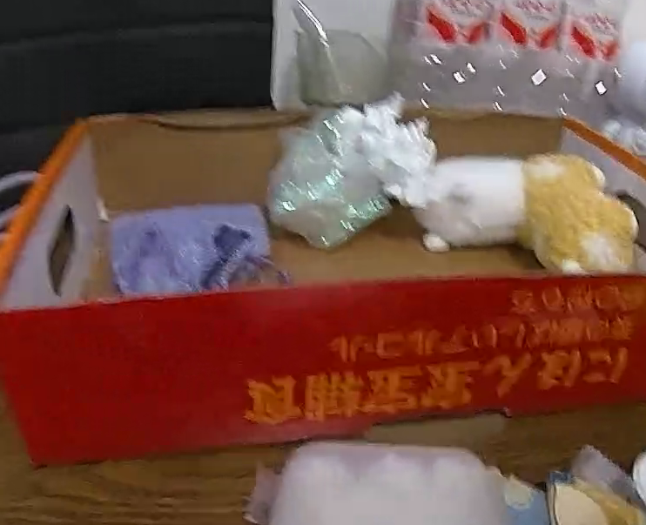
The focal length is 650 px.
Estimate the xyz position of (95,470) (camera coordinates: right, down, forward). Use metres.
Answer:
(-0.086, 0.073, 0.222)

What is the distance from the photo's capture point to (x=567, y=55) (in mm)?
501

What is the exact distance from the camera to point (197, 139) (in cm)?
40.2

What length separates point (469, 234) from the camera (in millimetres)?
373

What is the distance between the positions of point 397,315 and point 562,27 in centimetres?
39.2

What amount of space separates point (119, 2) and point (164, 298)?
10.49 inches

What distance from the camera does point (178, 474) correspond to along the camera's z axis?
22.2cm

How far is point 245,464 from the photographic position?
227mm

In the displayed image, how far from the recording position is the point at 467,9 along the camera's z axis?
0.468 m

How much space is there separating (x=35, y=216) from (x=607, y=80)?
46.8 centimetres

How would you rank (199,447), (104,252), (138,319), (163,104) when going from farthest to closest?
(163,104), (104,252), (199,447), (138,319)

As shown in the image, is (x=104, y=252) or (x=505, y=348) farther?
(x=104, y=252)

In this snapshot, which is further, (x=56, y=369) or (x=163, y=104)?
(x=163, y=104)

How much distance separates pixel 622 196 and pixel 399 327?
23.3 cm

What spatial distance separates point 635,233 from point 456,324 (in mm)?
176

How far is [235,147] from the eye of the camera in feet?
1.338

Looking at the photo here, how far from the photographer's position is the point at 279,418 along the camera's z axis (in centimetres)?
23.0

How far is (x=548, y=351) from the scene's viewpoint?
235 millimetres

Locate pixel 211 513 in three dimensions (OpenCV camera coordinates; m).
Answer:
(-0.039, 0.083, 0.208)

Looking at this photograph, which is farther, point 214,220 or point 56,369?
point 214,220

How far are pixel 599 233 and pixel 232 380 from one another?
21.3 cm

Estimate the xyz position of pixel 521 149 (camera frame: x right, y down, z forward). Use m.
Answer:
(0.137, -0.083, 0.440)

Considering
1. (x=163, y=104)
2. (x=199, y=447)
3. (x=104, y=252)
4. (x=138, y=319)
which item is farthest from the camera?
(x=163, y=104)
